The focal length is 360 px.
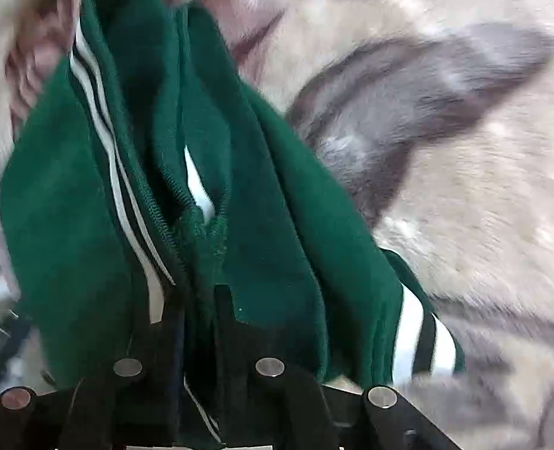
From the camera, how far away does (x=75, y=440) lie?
4.8 cm

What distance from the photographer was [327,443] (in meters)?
0.056

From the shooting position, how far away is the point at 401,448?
2.28 inches

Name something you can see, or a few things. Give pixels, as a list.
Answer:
- green garment [200,167]

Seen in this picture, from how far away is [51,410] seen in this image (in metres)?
0.057

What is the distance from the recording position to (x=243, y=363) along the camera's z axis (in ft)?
0.265

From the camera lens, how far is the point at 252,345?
87 millimetres

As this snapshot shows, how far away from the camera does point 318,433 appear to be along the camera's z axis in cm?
5.9

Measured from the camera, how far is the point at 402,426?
6.4cm
